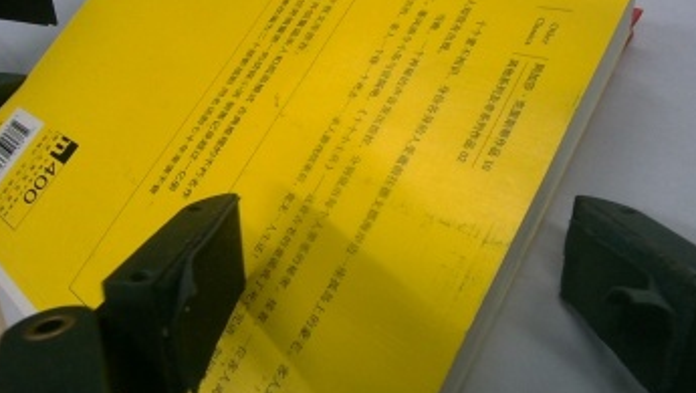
what depth is the spot at pixel (471, 158) at
10.0cm.
The spot at pixel (345, 258) or the spot at pixel (109, 260): which one is farther away from the camera?
The spot at pixel (109, 260).
From where this photo was taken, how far away is the spot at pixel (289, 202)?
11.6cm.
How far off is the spot at pixel (636, 154) from whoever took this picture?
10.7cm.
Tell me the distance between the spot at pixel (109, 260) and the spot at pixel (345, 258).
7.7cm.
Give me the direct distance from the spot at pixel (471, 158) to the spot at pixel (521, 148).
1.1cm.
